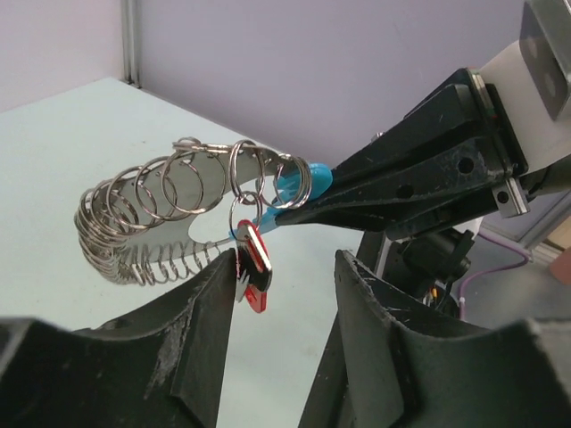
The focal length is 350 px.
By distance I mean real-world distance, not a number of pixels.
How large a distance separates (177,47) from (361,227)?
77.9 centimetres

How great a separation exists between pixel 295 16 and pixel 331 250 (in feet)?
1.553

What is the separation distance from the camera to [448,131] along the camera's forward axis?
175 millimetres

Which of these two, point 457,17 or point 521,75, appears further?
point 457,17

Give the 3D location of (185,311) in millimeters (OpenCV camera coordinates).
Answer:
(-25, 23, 84)

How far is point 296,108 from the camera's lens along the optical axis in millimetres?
800

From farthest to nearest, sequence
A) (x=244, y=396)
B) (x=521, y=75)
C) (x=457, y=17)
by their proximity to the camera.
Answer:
(x=457, y=17), (x=244, y=396), (x=521, y=75)

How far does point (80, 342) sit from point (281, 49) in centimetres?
79.1

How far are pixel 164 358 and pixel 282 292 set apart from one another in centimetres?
45.2

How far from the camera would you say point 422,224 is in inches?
8.69

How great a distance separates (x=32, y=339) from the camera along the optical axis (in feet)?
0.117

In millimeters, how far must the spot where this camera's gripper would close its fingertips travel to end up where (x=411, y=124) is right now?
104

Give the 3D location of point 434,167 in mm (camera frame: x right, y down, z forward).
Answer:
(75, -26, 179)

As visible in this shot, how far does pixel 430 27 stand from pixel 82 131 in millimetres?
675

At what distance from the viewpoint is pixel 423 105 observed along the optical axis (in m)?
0.184

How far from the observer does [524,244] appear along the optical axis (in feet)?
2.496

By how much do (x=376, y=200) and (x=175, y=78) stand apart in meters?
0.825

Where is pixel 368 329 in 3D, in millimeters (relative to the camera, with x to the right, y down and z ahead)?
(20, 29, 88)

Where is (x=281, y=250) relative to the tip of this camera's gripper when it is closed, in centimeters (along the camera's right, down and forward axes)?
(-1.0, 3.7, 41.9)

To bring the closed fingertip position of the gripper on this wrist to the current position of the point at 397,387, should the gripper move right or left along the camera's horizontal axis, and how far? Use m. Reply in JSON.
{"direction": "right", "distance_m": 0.022}

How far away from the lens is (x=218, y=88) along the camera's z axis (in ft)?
2.770

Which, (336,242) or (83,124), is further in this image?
(83,124)

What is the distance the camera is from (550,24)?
5.09 inches

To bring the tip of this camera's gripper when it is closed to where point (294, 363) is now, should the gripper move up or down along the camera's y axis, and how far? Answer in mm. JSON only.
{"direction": "down", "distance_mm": 166}

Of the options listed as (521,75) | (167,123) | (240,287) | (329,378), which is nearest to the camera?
(240,287)

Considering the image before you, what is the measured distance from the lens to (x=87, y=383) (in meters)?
0.045
